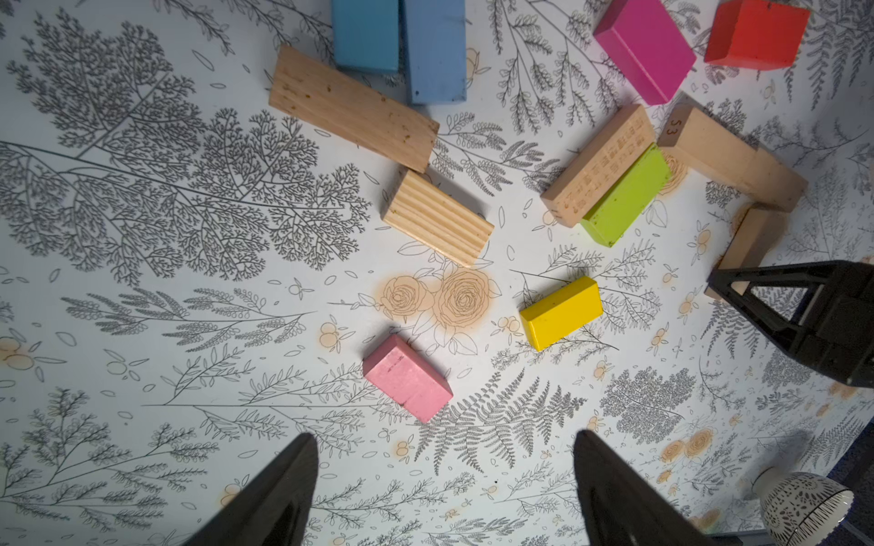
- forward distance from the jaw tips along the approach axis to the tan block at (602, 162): 13.4 cm
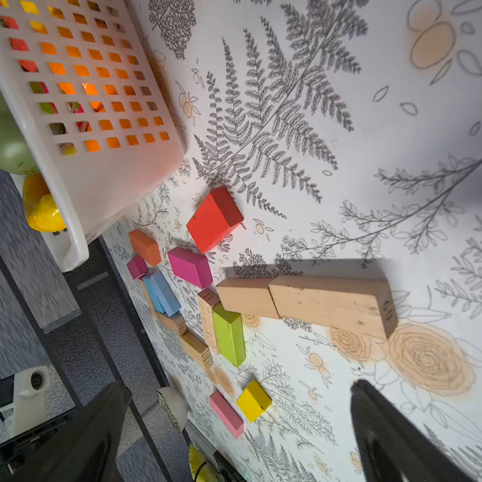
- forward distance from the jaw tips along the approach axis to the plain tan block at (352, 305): 5.0 cm
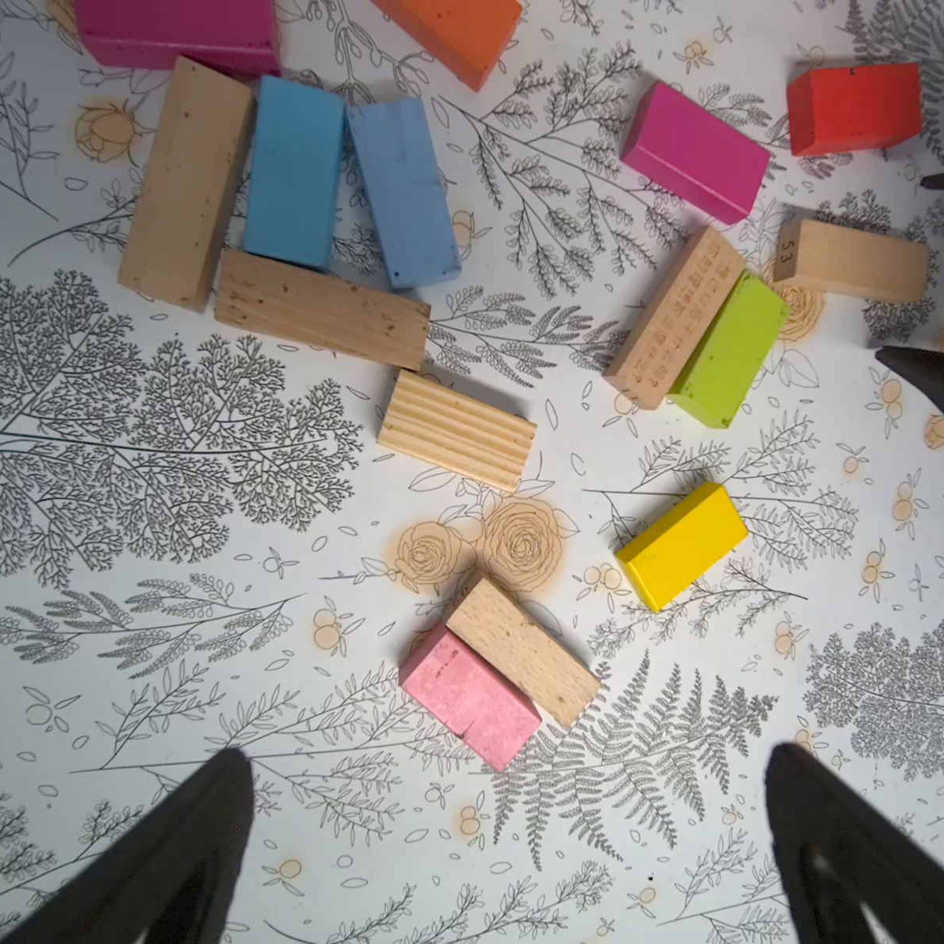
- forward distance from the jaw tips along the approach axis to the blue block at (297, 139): 15.6 cm
